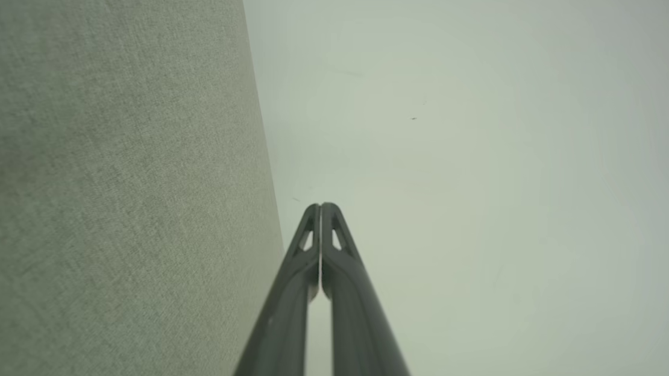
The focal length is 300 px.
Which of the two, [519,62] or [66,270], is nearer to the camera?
[66,270]

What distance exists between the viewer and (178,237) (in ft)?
0.696

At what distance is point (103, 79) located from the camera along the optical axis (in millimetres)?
154

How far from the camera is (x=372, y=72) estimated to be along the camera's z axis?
506 millimetres

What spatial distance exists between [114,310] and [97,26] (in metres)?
0.159

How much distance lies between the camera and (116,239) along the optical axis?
15.6 centimetres

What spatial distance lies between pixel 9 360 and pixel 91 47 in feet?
0.504

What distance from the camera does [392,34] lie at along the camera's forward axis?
0.483 m

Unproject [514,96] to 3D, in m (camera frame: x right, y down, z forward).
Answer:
(0.287, -0.145, 0.480)

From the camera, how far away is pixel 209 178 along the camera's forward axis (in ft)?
0.892

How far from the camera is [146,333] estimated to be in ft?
0.570

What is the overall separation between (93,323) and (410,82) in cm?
50.1

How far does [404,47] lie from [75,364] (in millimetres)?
533

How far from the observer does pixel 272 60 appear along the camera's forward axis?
1.688 feet

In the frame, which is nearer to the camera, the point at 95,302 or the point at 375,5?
the point at 95,302

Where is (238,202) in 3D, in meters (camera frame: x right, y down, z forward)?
(-0.115, 0.018, 0.346)

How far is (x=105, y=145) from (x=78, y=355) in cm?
11.1

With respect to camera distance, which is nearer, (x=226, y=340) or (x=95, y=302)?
(x=95, y=302)

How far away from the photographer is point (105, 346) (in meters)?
0.144

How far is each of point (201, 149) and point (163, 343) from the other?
161mm

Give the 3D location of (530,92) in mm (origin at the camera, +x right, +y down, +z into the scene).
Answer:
(310, -151, 476)

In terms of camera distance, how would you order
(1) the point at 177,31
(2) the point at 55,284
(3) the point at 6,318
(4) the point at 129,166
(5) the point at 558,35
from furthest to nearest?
(5) the point at 558,35, (1) the point at 177,31, (4) the point at 129,166, (2) the point at 55,284, (3) the point at 6,318

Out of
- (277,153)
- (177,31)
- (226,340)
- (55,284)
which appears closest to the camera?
(55,284)
